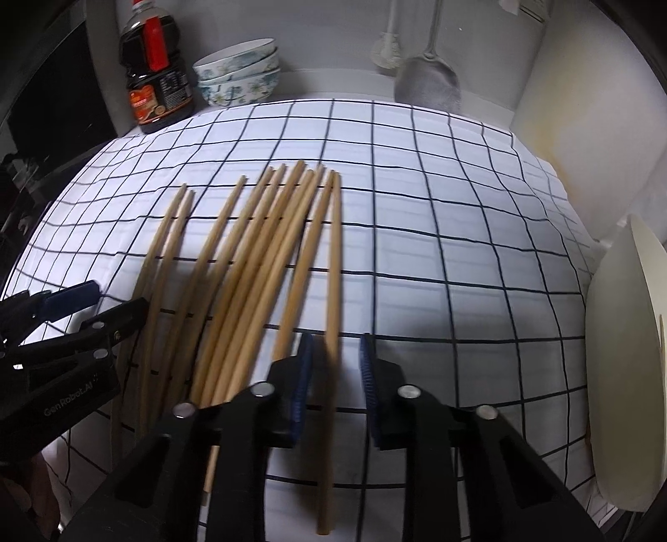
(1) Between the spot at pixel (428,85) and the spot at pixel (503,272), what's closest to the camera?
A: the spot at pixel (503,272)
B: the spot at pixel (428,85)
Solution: A
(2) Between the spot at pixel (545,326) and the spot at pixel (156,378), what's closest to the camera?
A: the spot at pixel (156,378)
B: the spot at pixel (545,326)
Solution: A
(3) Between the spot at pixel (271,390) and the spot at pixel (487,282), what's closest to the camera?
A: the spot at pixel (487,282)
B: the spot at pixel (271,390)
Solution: B
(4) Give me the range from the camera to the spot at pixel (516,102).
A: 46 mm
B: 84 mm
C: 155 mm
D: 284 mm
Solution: D
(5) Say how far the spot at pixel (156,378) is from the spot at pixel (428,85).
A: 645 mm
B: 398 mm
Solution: B
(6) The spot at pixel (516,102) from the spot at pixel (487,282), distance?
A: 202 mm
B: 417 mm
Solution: B
